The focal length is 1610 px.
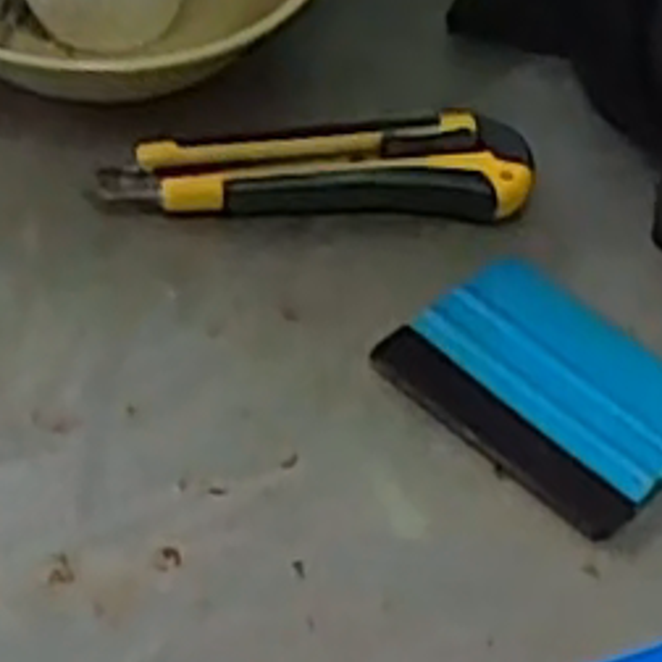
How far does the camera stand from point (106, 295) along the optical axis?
541 mm

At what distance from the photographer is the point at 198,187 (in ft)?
1.820

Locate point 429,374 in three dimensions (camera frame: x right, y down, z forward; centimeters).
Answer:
(3.2, 1.4, 52.5)

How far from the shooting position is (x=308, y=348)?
1.762ft

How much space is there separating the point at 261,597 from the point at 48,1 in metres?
0.253

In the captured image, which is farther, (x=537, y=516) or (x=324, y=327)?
(x=324, y=327)

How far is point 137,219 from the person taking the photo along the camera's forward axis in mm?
561

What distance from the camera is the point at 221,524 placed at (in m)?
0.483

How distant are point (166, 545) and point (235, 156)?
0.155 metres

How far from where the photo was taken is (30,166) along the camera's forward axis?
0.576 meters

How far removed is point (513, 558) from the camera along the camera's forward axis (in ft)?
1.582

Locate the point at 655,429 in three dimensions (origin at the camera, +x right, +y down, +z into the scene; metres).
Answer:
(0.104, 0.032, 0.515)

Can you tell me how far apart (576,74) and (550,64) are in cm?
1.2

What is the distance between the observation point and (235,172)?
565 millimetres

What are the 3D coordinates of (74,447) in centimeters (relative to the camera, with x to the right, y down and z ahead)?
(-7.9, 3.6, 49.7)

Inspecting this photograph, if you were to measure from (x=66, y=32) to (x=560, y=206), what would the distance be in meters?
0.196

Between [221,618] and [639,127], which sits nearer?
[221,618]

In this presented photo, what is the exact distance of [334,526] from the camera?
487mm

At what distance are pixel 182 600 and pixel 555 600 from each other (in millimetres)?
110

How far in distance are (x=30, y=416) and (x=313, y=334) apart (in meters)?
0.099

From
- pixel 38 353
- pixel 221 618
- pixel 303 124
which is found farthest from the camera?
pixel 303 124

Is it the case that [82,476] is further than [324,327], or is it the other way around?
[324,327]

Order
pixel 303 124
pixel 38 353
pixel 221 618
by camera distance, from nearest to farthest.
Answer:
1. pixel 221 618
2. pixel 38 353
3. pixel 303 124
